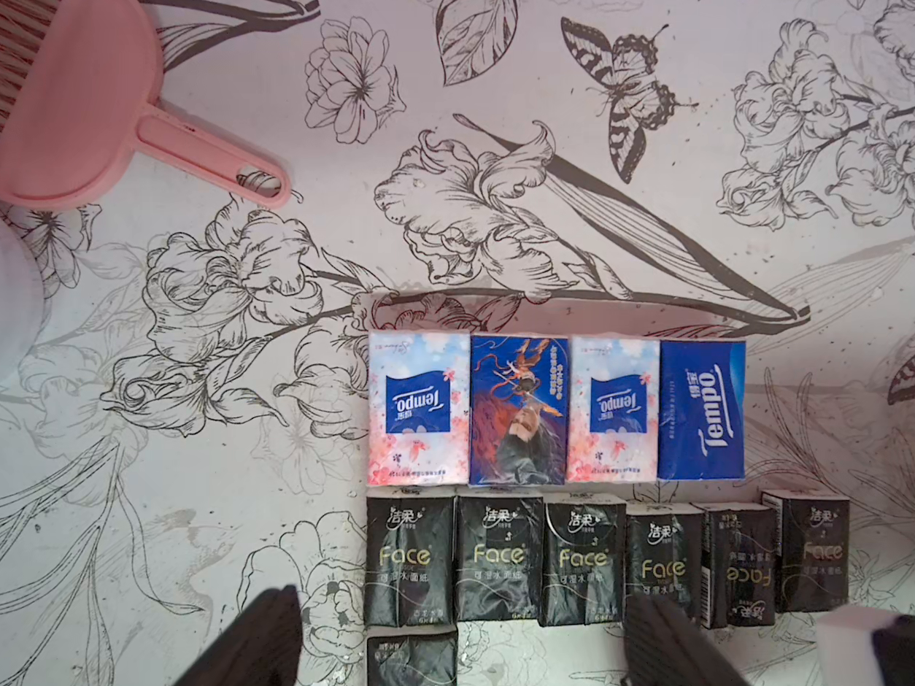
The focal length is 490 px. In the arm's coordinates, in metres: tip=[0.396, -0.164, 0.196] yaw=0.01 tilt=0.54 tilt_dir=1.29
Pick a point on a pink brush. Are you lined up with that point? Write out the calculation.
Pink brush: at (20, 71)
Going straight down, the gripper lands at: (418, 463)
Gap right in the picture ≈ -0.197 m
Gap up in the picture ≈ 0.185 m
Picture right, in the arm's axes = (cos(yaw), sin(yaw)) = (cos(0.01), sin(0.01)) = (1.000, 0.010)
Picture up, in the arm's axes = (-sin(yaw), cos(yaw)) = (-0.010, 1.000)
Move = gap right × picture right + gap up × picture up = -0.197 × (1.000, 0.010) + 0.185 × (-0.010, 1.000) = (-0.199, 0.183) m
Goal = tip + move = (0.396, -0.164) + (-0.199, 0.183) = (0.197, 0.019) m
Distance to move = √((-0.199)² + 0.183²) = 0.270 m
Lined up (within 0.02 m)? 0.270 ≥ 0.02, so no
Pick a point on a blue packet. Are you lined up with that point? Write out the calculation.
Blue packet: at (701, 366)
Going straight down, the gripper lands at: (418, 463)
Gap right in the picture ≈ 0.154 m
Gap up in the picture ≈ 0.044 m
Picture right, in the arm's axes = (cos(yaw), sin(yaw)) = (cos(0.01), sin(0.01)) = (1.000, 0.010)
Picture up, in the arm's axes = (-sin(yaw), cos(yaw)) = (-0.010, 1.000)
Move = gap right × picture right + gap up × picture up = 0.154 × (1.000, 0.010) + 0.044 × (-0.010, 1.000) = (0.154, 0.046) m
Goal = tip + move = (0.396, -0.164) + (0.154, 0.046) = (0.550, -0.118) m
Distance to move = √(0.154² + 0.046²) = 0.161 m
Lined up (within 0.02 m)? 0.161 ≥ 0.02, so no
